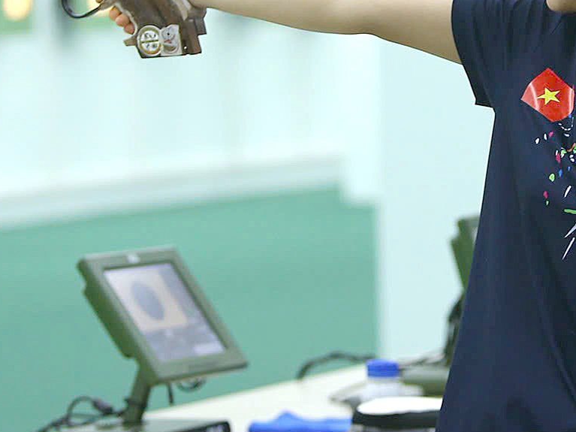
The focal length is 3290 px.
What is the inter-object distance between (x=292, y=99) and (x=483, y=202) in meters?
23.7

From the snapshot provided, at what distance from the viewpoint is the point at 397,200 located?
416 inches

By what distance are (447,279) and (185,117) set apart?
14.9m

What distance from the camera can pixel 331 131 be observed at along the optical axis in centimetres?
2821

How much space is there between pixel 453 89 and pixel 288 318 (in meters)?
5.28

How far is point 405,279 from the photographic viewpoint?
10654 millimetres

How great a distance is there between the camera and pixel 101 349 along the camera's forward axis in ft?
46.7

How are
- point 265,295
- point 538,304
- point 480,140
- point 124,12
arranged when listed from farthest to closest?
point 265,295, point 480,140, point 124,12, point 538,304

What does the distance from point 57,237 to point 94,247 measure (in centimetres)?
168

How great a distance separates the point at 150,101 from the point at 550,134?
2136 centimetres

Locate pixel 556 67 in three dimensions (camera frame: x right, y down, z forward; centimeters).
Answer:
(28, -16, 349)

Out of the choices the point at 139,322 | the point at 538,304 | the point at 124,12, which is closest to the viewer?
the point at 538,304

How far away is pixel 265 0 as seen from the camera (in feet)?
13.2

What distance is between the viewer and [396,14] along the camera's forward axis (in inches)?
147

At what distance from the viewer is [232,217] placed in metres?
23.5

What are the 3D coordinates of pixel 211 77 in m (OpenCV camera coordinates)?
(-0.60, -1.08, 25.60)

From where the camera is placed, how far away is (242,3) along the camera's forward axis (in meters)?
4.09

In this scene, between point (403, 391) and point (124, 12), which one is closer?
point (124, 12)

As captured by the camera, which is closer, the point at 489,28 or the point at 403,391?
the point at 489,28

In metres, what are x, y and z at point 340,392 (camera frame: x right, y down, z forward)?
(0.10, 0.33, 6.18)

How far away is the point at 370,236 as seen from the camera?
21.5 m

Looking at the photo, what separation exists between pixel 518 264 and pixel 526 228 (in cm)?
4
